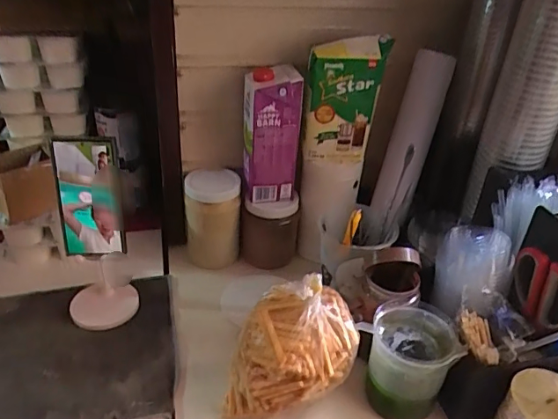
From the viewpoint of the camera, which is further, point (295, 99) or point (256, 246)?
point (256, 246)

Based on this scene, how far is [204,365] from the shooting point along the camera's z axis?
657mm

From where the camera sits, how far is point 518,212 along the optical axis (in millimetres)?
646

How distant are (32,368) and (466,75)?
0.743 m

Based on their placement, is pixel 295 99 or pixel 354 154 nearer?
pixel 295 99

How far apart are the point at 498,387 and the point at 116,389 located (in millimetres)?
459

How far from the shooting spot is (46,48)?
2.638ft

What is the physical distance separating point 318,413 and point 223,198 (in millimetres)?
337

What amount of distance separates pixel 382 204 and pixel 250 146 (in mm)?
219

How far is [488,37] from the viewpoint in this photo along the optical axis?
28.27 inches

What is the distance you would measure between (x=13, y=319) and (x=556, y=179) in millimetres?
772

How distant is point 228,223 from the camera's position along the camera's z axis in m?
0.778

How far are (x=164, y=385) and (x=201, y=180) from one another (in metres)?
0.318

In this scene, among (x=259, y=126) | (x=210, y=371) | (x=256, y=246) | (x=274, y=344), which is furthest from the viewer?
(x=256, y=246)

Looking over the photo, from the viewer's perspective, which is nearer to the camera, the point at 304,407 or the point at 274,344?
the point at 274,344

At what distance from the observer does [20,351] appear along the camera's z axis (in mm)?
656

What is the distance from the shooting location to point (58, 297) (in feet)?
2.383

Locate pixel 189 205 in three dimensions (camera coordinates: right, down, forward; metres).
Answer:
(-0.141, -0.006, 0.776)

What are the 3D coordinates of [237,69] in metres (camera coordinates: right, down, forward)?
(-0.064, -0.214, 0.749)

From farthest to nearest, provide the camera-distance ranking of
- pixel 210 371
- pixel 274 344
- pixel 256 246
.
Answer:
pixel 256 246 > pixel 210 371 > pixel 274 344

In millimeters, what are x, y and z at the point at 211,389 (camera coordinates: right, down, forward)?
(-84, 226, 615)

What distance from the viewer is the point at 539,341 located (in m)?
0.528

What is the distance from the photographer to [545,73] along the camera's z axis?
62.8 centimetres
